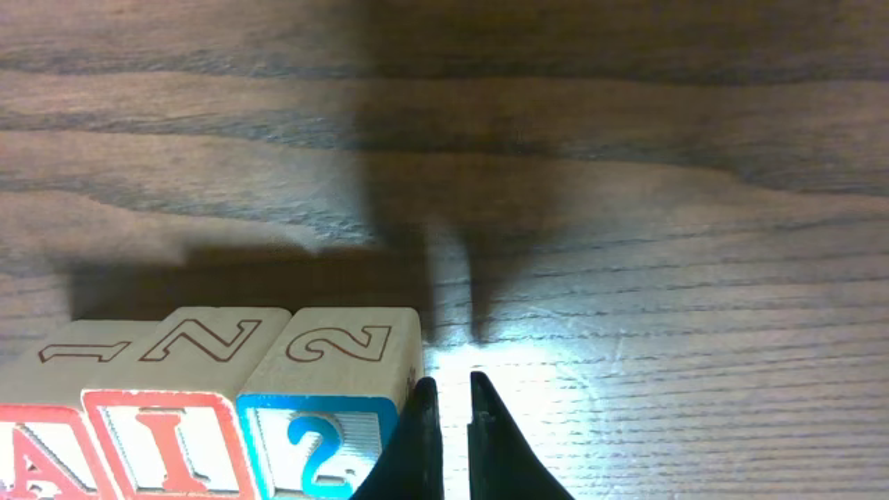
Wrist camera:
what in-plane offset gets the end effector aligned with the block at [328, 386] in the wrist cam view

left by 20 millimetres and up by 15 millimetres

